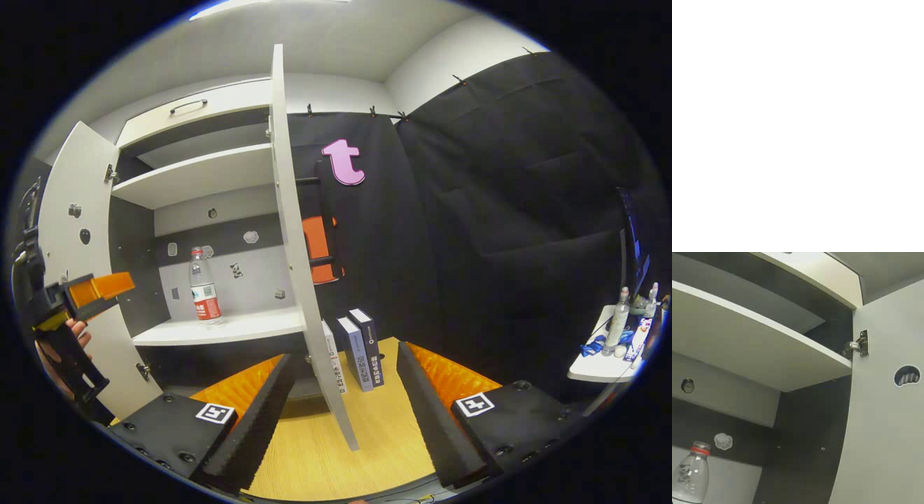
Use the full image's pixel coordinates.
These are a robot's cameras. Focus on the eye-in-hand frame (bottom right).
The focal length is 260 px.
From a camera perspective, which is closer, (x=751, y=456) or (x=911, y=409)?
(x=911, y=409)

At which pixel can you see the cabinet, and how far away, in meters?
(718, 332), 0.454 meters

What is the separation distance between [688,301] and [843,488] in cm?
44.2

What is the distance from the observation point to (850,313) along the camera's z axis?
1.859 feet

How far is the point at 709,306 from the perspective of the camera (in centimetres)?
37.6

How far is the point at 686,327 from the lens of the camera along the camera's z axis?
445 mm

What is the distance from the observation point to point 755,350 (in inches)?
19.87

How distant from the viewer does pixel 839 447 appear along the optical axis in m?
0.462

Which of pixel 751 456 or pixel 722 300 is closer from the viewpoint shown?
pixel 722 300

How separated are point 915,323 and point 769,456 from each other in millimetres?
503

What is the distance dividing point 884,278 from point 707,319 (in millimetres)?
1374

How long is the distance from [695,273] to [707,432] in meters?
0.428

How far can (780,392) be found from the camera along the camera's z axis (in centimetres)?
72.2

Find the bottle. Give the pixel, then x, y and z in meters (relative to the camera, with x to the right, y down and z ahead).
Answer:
(680, 501), at (-0.158, 0.206, 0.296)

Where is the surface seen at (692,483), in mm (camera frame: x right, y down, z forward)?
(-148, 182, 321)

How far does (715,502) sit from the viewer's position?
0.545 meters

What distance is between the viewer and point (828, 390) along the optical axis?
1.850 feet

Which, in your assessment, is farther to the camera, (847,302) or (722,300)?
(847,302)

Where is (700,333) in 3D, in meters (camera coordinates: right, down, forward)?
(-0.186, -0.103, 0.463)
